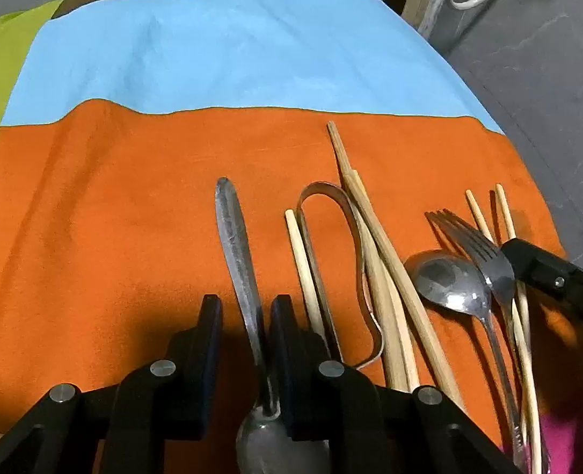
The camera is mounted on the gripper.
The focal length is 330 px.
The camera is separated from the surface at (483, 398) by 117 millimeters.
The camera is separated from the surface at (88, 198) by 119 millimeters.
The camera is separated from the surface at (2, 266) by 97 millimeters.
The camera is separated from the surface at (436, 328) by 130 millimeters.
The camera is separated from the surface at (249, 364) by 110 millimeters.
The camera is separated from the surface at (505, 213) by 165 millimeters.
